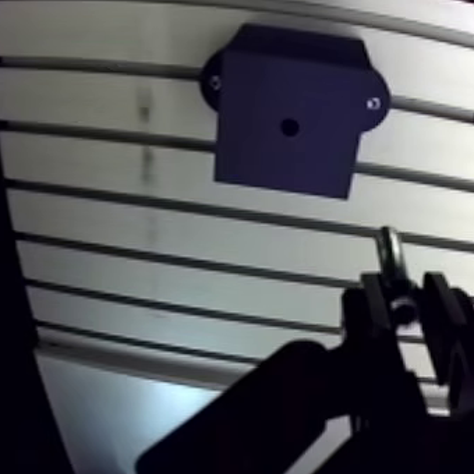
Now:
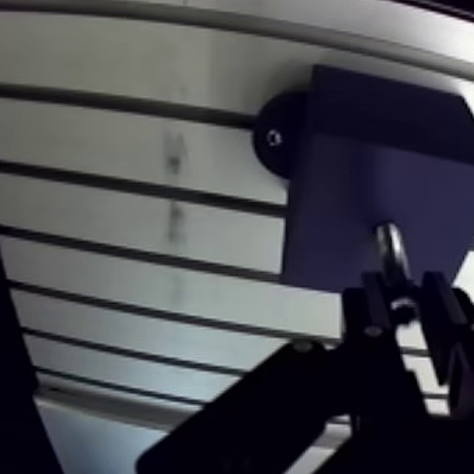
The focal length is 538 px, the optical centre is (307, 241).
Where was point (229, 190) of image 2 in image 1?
[188, 133]
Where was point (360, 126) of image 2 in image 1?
[264, 50]
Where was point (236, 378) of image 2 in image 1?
[208, 319]
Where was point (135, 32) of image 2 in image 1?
[113, 10]
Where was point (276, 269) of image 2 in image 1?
[232, 204]
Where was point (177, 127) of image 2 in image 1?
[146, 82]
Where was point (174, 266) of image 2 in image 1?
[149, 207]
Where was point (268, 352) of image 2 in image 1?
[233, 289]
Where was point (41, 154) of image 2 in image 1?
[42, 112]
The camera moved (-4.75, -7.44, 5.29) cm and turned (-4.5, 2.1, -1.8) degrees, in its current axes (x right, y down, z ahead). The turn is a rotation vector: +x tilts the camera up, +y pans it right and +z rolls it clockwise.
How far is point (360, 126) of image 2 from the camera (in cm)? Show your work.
In image 1: (264, 50)
Lens distortion: too large to triangulate
Estimated depth ≈ 19.7 cm
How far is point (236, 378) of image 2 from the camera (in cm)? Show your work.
In image 1: (208, 319)
Lens distortion: too large to triangulate
Estimated depth ≈ 38.9 cm
